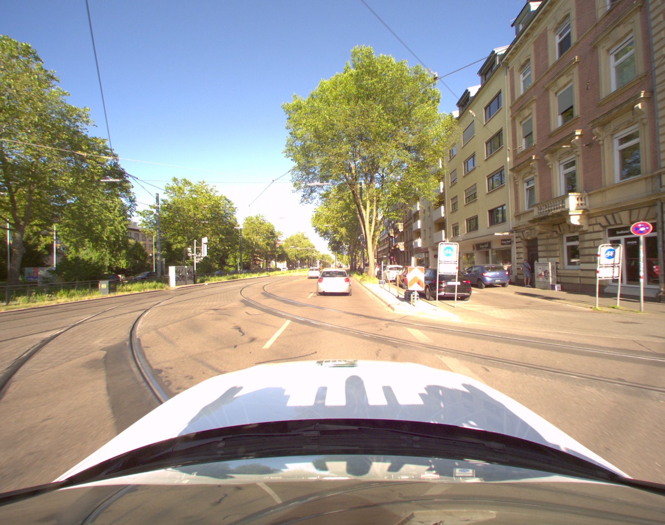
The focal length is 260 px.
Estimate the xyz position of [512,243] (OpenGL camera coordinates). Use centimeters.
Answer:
(1246, 133, -1770)

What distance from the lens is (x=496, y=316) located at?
7198 mm

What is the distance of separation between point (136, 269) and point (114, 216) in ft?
43.3

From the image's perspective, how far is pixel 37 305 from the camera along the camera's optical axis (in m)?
11.1

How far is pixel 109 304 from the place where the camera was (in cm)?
1117

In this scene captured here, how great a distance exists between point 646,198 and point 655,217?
2.45ft

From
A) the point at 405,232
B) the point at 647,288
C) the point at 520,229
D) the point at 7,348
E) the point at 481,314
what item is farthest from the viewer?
the point at 405,232

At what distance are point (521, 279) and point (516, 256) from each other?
1.52 metres

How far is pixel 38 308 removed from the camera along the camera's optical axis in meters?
10.5

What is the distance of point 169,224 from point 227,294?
32.4m

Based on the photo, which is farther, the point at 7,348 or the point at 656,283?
the point at 656,283

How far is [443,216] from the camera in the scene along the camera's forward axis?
3000cm

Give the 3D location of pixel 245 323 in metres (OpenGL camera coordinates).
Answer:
(-2.26, -1.57, -6.67)

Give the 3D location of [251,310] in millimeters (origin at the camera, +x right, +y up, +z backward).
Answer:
(-2717, -1592, -8631)

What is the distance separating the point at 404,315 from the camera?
7.63 meters

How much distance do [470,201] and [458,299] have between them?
16.1m

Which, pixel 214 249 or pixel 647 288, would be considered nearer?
pixel 647 288

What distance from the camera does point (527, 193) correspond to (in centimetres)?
1653

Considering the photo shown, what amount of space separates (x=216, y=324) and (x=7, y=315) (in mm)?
8372

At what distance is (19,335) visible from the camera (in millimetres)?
5895

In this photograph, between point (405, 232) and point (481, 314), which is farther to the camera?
point (405, 232)

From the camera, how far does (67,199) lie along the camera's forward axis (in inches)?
943

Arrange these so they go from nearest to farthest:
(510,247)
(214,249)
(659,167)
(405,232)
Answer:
(659,167) < (510,247) < (214,249) < (405,232)
